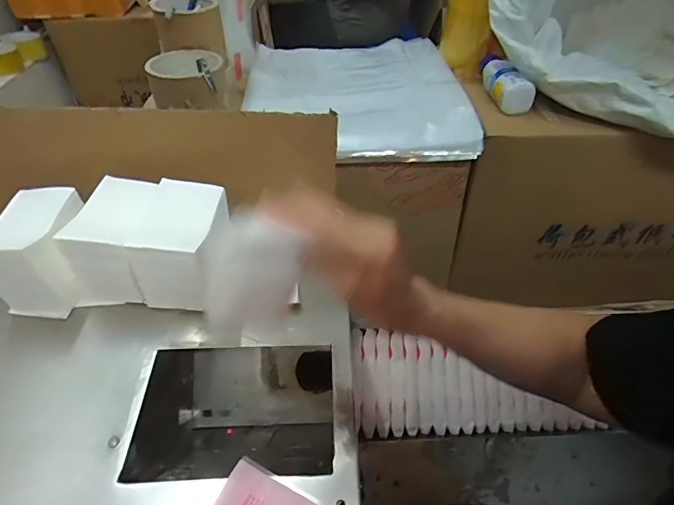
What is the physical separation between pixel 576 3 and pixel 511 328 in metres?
0.59

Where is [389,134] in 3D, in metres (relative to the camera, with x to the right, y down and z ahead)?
(0.073, -0.165, 0.614)

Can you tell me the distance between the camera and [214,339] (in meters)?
0.44

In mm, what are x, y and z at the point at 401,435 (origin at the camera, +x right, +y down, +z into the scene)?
(70, 199, 477)

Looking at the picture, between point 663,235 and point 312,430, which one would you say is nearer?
point 312,430

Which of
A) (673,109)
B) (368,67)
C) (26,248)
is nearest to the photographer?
(26,248)

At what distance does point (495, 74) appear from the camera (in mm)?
654

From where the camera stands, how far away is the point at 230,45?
0.73 metres

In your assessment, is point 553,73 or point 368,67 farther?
point 368,67

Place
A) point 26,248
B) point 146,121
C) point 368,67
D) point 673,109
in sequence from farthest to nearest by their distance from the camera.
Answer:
point 368,67
point 673,109
point 146,121
point 26,248

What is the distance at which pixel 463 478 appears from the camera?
1.01 m

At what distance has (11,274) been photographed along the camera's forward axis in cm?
42.5

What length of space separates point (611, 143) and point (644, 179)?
107 mm

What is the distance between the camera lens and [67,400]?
1.401 ft

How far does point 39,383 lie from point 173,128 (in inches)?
11.42

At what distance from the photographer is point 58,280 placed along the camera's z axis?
443 millimetres

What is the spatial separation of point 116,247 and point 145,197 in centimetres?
6.9

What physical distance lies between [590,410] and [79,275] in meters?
0.52

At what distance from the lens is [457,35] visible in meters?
0.76

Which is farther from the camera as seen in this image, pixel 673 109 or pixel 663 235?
pixel 663 235

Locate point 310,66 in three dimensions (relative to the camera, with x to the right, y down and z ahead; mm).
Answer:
(-47, -331, 783)

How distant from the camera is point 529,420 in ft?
1.58

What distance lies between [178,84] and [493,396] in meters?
0.53
